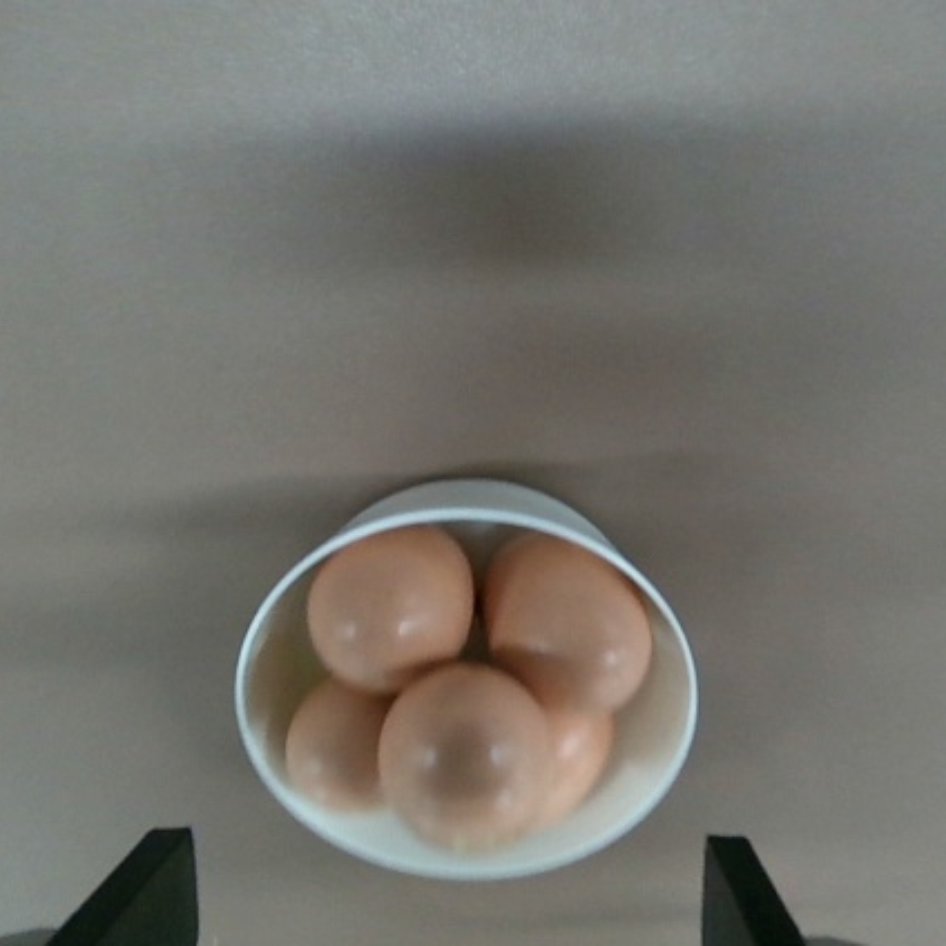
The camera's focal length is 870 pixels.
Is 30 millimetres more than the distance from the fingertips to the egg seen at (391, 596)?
no
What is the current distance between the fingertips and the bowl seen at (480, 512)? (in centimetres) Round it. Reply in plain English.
Measured from the fingertips, the bowl seen at (480, 512) is 8 centimetres away.
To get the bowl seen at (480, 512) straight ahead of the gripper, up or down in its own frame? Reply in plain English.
In the end effector's frame, pointing straight at the bowl seen at (480, 512) requires the gripper to move up.
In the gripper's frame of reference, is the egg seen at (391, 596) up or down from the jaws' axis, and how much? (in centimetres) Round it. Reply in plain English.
The up/down move of the end effector in its own frame that lines it up with the egg seen at (391, 596) is 4 centimetres up.
